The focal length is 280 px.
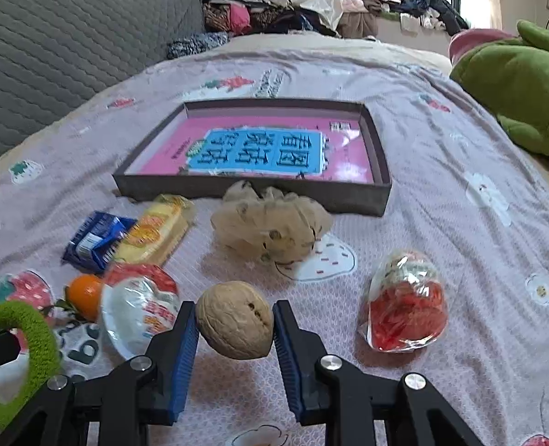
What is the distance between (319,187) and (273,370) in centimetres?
16.7

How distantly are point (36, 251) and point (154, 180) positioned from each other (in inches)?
6.28

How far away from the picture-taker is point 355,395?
65mm

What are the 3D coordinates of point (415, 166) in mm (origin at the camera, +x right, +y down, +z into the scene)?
(182, -72, 327)

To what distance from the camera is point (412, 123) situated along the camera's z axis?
42.3 centimetres

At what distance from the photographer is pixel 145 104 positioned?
54.0 centimetres

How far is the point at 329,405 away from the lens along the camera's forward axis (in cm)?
6.6

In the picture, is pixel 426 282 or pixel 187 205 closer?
pixel 426 282

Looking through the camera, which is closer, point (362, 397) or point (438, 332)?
point (362, 397)

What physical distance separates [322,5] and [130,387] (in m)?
2.56

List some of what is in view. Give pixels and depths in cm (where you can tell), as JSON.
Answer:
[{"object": "box", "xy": [258, 185]}, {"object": "walnut", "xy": [235, 319], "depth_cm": 9.8}, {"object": "beige scrunchie", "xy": [269, 225], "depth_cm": 17.4}]

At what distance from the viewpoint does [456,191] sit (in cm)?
28.8

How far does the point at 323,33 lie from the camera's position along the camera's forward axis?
1843 mm

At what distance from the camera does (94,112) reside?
548mm

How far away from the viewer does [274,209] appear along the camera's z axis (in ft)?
0.55

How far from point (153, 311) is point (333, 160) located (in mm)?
272

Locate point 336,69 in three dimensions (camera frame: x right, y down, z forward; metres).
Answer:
(0.170, -0.393, 0.646)

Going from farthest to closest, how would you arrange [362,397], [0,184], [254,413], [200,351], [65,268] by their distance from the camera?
[0,184]
[65,268]
[200,351]
[254,413]
[362,397]
